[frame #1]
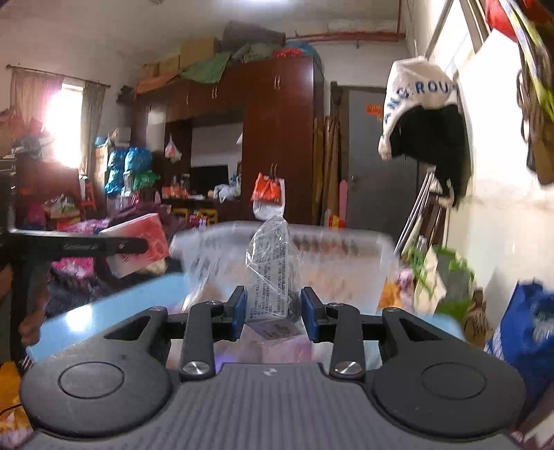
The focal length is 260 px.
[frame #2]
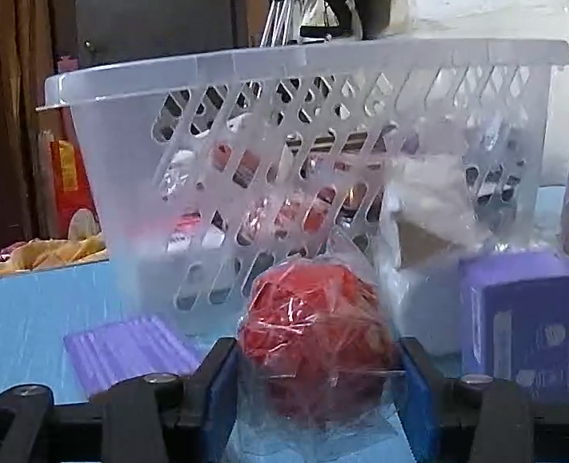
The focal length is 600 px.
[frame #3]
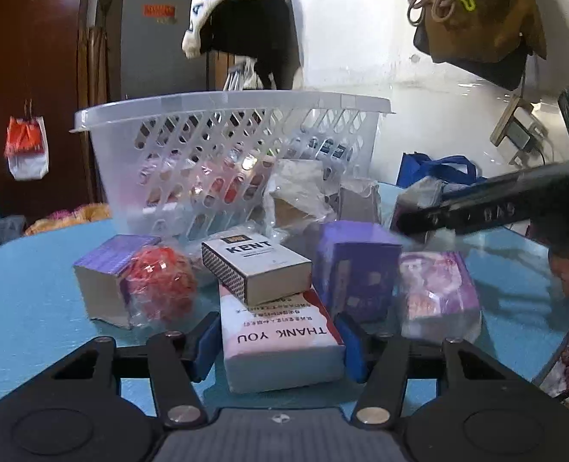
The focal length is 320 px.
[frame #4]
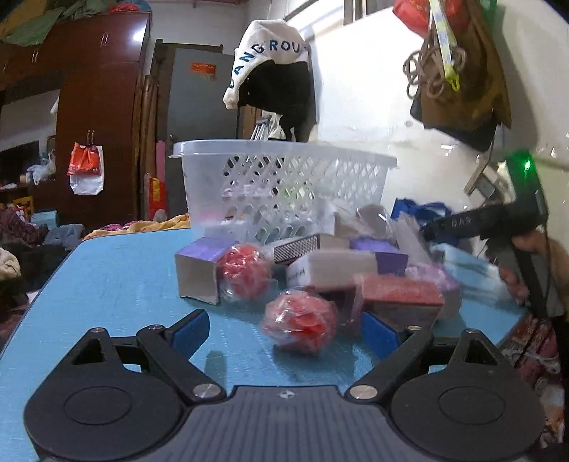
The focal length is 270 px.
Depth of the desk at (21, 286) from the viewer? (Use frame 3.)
About 0.20 m.
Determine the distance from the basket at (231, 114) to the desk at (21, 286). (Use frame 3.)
About 0.23 m.
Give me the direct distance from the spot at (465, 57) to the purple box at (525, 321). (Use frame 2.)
About 0.15 m.
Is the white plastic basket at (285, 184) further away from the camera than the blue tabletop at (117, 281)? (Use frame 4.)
Yes.
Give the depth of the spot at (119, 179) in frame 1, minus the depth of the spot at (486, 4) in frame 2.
1.86 m.
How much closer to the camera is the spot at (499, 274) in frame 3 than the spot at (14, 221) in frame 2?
2.07 m.
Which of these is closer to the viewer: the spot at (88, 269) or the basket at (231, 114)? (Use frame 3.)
The spot at (88, 269).
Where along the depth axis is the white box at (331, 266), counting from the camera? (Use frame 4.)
About 0.17 m.
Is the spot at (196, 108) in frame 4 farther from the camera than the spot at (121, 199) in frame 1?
No.
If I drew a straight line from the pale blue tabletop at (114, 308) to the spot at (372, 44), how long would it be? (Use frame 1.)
About 3.51 m.
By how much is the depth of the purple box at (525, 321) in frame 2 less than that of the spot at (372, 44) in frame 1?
2.23 m.
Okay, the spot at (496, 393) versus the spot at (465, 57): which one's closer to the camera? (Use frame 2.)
The spot at (496, 393).
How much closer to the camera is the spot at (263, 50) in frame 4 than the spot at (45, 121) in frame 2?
1.41 m.
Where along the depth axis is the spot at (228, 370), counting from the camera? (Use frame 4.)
About 0.14 m.
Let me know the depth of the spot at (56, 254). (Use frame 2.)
About 1.26 m.
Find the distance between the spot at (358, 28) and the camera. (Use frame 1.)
About 2.32 m.
